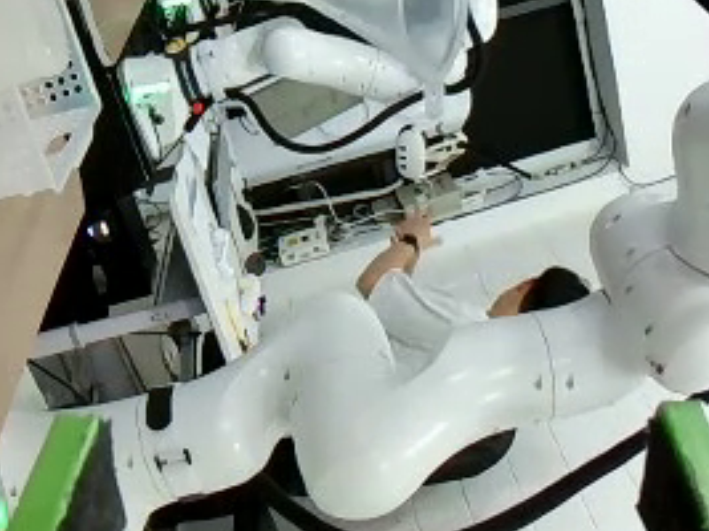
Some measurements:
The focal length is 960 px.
**Give the 3D distance separating the surface at (306, 341) and the surface at (561, 123). Tell me briefly.**
They're about 13.7 feet apart.

**How far from the surface at (147, 367) is the surface at (508, 224)? Tell me briefly.**
~6.4 feet

**Which of these two is further from the camera: the surface at (561, 123), the surface at (187, 234)? Tell me briefly.**
The surface at (561, 123) is more distant.

**the surface at (673, 354) or the surface at (508, 224) nearer to camera
Tell me briefly.**
The surface at (673, 354), by the look of it.

**Assess if the surface at (617, 168) is at a larger distance from the camera than the surface at (147, 367). Yes or no?**
Yes

**What distance is the surface at (306, 341) from the camera at? Tell me briefly.**
Estimated at 3.0 feet.

